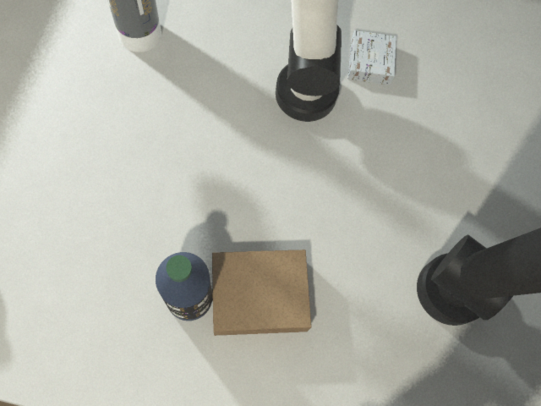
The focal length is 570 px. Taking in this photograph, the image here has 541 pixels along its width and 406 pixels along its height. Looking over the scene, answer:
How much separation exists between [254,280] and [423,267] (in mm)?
271

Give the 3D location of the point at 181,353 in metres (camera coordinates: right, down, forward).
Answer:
(-0.131, 0.220, 0.831)

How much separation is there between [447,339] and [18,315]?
0.64 metres

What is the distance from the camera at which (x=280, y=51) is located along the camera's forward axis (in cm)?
102.1

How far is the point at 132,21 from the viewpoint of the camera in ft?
3.03

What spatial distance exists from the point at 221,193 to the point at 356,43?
14.20 inches

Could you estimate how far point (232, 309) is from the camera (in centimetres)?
80.8

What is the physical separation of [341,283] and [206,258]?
0.700 feet

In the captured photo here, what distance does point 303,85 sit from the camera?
88.4cm

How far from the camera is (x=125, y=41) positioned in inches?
38.54

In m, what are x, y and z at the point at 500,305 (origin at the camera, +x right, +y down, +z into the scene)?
(0.302, 0.135, 0.753)

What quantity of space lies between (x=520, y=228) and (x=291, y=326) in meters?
0.42

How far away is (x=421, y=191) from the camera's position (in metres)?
0.95

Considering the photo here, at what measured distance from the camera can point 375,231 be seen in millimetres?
916

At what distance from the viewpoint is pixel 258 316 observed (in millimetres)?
807

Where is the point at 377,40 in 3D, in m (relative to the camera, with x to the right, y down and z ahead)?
(0.189, -0.288, 1.008)

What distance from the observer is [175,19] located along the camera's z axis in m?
1.03
